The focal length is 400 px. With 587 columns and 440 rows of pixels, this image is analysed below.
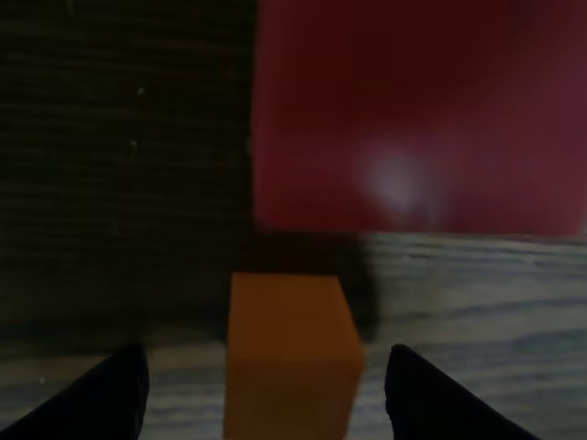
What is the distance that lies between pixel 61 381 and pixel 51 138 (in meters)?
0.067

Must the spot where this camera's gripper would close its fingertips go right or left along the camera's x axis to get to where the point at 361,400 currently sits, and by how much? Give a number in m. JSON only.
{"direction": "right", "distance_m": 0.026}

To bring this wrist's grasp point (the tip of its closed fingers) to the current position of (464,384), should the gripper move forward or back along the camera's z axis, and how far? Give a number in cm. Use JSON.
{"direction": "forward", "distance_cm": 2.2}

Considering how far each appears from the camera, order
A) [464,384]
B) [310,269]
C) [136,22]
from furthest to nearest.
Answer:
[464,384] → [310,269] → [136,22]

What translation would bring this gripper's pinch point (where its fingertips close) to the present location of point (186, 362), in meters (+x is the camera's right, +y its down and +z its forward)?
(-0.022, 0.002, 0.007)

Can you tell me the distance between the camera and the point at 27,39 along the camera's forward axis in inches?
2.58

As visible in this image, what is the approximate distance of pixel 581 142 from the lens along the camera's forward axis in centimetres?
8.4

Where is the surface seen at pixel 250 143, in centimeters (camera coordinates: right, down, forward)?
(-0.9, -1.5, 7.9)

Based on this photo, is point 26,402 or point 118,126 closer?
point 118,126

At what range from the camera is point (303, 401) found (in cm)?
7.5

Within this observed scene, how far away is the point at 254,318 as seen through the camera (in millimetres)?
79

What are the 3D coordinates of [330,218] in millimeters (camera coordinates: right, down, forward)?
(8, 0, 84)

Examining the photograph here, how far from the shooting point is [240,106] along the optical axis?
2.97 inches

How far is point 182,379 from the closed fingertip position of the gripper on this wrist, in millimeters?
26

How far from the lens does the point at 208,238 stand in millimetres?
87

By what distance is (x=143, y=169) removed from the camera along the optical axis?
0.257 feet

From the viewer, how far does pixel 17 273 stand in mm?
85

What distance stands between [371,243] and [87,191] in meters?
0.063

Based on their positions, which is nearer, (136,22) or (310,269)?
(136,22)

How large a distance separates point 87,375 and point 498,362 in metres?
0.107

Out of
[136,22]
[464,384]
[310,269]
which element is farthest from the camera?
[464,384]

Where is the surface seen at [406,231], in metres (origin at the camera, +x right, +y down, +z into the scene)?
(0.025, 0.003, 0.089)

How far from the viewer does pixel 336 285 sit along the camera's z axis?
0.092 meters

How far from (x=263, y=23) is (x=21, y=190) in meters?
0.058

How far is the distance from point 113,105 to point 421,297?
0.273ft

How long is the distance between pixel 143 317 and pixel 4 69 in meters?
0.060
